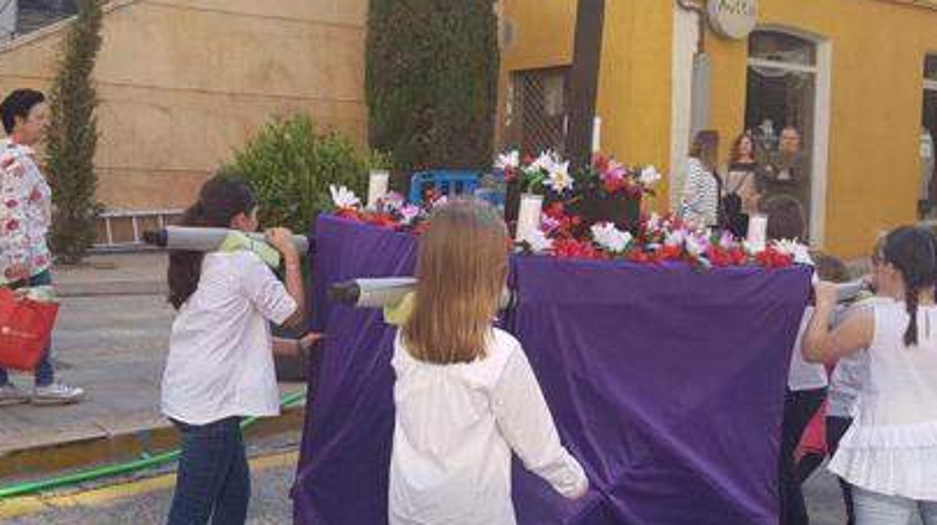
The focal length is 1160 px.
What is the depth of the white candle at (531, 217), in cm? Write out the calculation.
Edges: (532, 194), (525, 240)
True size ~ 15.9 cm
Apparent size = sqrt((532 - 525)**2 + (240 - 194)**2) = 47 px
Depth = focal length * true size / apparent size = 1160 * 15.9 / 47 = 392.4 cm
